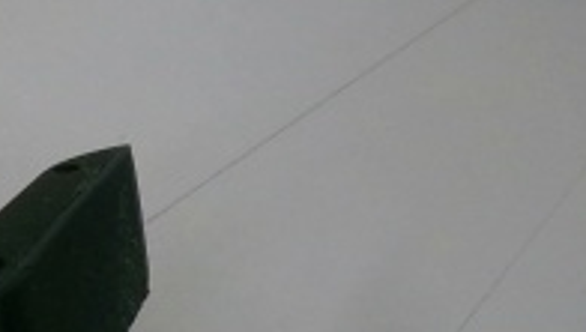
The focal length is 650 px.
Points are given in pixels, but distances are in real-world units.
The spot at pixel (572, 88) and the spot at pixel (300, 136) are 12.3 centimetres apart.
The image puts the spot at pixel (509, 177) at a depth of 21.9 centimetres.
A straight line from the spot at pixel (578, 264) to the spot at pixel (300, 103) would be 11.3 centimetres long.
Relative to the camera, the spot at pixel (578, 264) sits at a depth of 19.0 centimetres.
